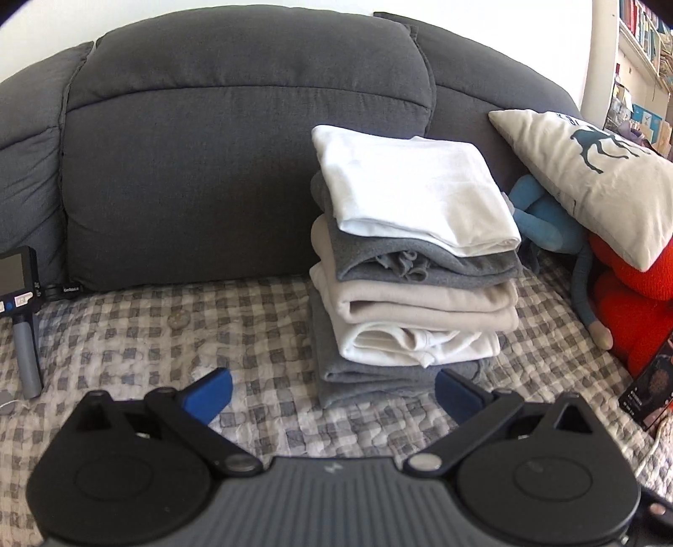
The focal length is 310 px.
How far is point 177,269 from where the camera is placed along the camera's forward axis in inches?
15.63

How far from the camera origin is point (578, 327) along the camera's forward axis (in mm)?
369

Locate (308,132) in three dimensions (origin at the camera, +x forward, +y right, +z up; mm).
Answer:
(365, -31, 211)

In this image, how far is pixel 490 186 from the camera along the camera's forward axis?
273mm

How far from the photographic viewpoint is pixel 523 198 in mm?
460

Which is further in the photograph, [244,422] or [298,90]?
[298,90]

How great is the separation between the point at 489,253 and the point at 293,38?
1.259 feet

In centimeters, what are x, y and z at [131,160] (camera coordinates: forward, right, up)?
(32.2, -26.3, 17.8)

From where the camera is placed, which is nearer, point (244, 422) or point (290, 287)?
point (244, 422)

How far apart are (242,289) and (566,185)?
1.695ft

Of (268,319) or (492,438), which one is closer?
(492,438)

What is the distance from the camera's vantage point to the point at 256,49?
0.323 m

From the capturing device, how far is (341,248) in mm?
237

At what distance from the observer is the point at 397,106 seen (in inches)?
15.39

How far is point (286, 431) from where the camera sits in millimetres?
277

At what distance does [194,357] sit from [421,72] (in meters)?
0.525

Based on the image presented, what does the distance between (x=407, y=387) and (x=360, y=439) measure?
7.4 centimetres

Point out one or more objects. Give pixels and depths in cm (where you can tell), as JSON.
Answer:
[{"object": "screen", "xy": [17, 291]}, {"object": "dark grey sofa", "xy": [249, 139], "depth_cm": 35.1}, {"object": "checked quilt", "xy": [260, 336], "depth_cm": 36.6}]
